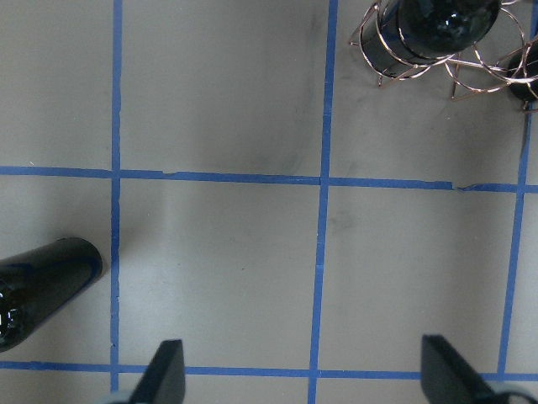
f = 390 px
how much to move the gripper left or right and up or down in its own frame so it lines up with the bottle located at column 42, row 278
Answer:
Left by 0.215 m, then down by 0.026 m.
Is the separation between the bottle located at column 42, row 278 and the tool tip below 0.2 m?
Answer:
No.
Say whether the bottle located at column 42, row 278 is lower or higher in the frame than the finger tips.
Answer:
Higher.
